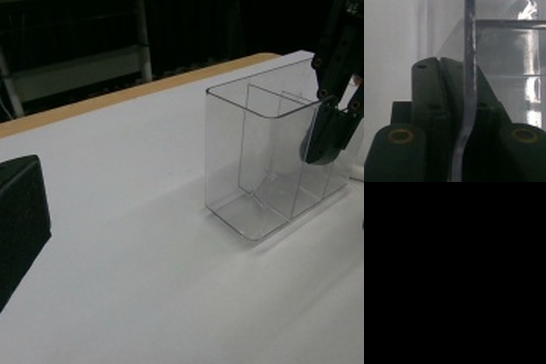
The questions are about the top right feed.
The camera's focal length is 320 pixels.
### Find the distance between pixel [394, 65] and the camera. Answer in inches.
approximately 6 in

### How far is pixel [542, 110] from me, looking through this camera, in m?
approximately 0.18 m

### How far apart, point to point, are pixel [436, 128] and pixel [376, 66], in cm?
approximately 10 cm

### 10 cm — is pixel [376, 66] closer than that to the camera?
no

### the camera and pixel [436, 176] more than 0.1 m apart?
no

